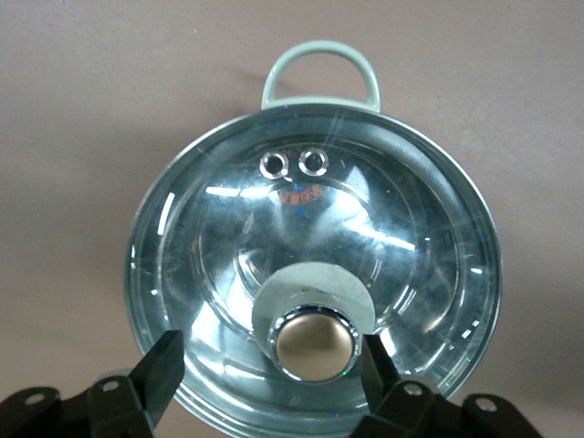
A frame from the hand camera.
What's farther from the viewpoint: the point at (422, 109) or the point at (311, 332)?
The point at (422, 109).
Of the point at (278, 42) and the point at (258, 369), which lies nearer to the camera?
The point at (258, 369).
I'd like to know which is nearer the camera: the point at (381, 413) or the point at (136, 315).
The point at (381, 413).
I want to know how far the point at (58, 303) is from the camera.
Roughly 14.7 inches.
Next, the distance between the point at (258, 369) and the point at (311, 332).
Roughly 4.0 inches.
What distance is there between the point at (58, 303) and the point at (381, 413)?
Roughly 15.5 inches.
